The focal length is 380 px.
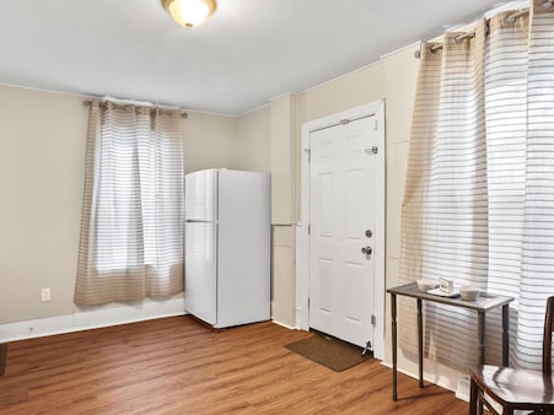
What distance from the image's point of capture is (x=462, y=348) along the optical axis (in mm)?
2498

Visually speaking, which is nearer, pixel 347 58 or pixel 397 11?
pixel 397 11

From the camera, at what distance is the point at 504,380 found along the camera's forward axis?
187cm

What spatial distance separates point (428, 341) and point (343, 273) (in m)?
1.00

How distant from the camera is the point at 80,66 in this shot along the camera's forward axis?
3079 millimetres

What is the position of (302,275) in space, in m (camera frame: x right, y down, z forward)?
(0.26, 0.70, 3.95)

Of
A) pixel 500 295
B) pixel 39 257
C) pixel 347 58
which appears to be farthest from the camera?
pixel 39 257

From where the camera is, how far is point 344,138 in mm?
3496

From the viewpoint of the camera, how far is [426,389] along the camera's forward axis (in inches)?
108

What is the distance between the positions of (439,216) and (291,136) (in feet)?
5.98

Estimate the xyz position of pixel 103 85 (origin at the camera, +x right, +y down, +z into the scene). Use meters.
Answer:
(-1.71, -1.21, 3.58)

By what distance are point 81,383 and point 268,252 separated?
7.23ft

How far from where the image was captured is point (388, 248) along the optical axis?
3.09 m

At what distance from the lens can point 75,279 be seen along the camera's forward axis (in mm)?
3898

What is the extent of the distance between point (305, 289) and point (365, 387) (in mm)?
1298

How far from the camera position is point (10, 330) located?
3538mm

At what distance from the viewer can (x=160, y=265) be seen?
14.1 ft

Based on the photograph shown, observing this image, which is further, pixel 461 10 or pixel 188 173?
pixel 188 173

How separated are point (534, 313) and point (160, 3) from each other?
106 inches

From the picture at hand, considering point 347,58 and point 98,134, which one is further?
point 98,134

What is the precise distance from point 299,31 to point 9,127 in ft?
9.75

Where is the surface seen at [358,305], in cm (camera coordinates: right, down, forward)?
(71, 86, 341)

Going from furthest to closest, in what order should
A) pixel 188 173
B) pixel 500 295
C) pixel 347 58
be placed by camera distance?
1. pixel 188 173
2. pixel 347 58
3. pixel 500 295
